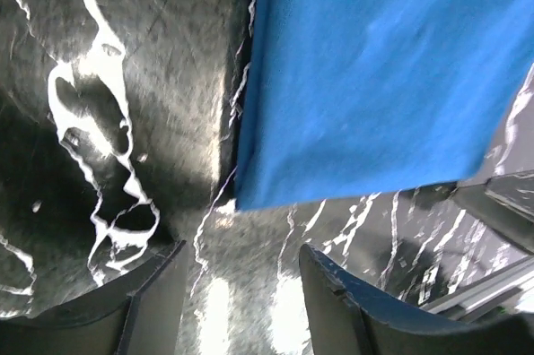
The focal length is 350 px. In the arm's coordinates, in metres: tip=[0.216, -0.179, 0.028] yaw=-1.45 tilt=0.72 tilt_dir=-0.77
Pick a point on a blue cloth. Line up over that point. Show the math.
Blue cloth: at (381, 90)
Spot straight below the gripper: (218, 234)
Error right in the image ≈ 0.091 m
Error up in the image ≈ 0.061 m
Image right, in the arm's axes = (cos(yaw), sin(yaw)) = (cos(-1.45), sin(-1.45)) = (0.121, -0.993)
Image up, in the arm's axes = (-sin(yaw), cos(yaw)) = (0.993, 0.121)
Move = error right × image right + error up × image up = 0.091 × (0.121, -0.993) + 0.061 × (0.993, 0.121) = (0.072, -0.083) m
Target = tip + move = (0.216, -0.179) + (0.072, -0.083) = (0.288, -0.262) m
Distance to move = √(0.072² + (-0.083)²) = 0.110 m
Lined up before the move (within 0.02 m)? 0.110 ≥ 0.02, so no
